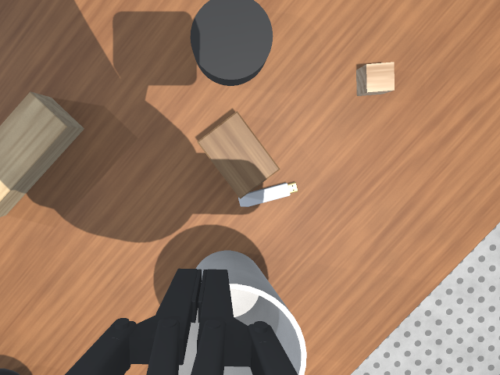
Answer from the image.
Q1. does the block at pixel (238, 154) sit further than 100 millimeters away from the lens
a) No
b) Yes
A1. b

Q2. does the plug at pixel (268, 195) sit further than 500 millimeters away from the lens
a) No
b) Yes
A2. a

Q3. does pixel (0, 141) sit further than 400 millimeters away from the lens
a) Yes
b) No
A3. b

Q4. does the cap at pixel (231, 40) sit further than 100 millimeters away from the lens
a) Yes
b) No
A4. a

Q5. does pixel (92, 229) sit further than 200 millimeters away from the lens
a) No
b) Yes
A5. b

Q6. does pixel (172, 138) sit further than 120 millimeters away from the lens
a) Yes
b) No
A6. a

